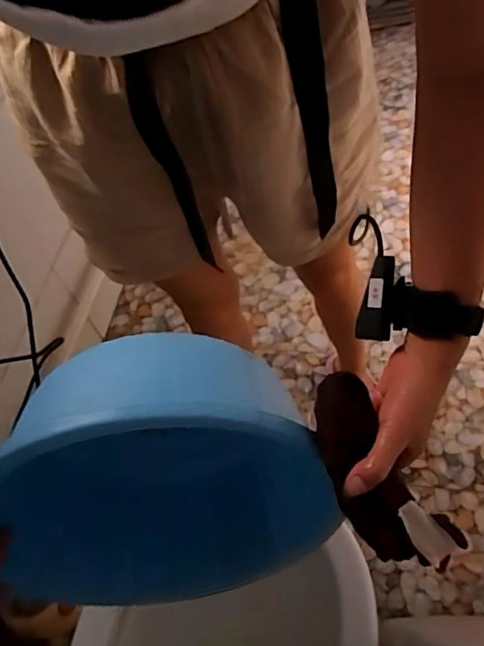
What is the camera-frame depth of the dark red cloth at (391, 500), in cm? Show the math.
Opposite edges: (319, 383), (444, 571)
Real size parallel to the image plane: about 17.9 cm
Apparent size = sqrt((444 - 319)^2 + (571 - 383)^2) = 226 px
Focal length: about 530 px
Distance = focal length * real size / apparent size = 530 * 17.9 / 226 = 42.0 cm
